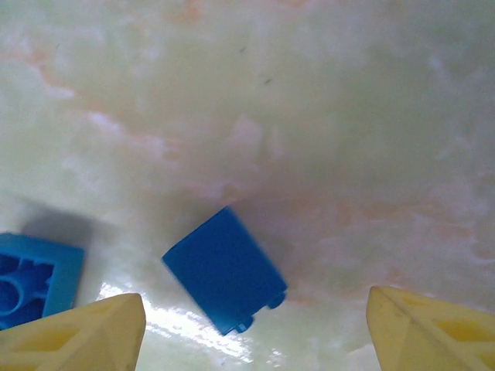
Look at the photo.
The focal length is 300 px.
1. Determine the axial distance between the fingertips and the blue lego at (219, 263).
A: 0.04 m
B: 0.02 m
B
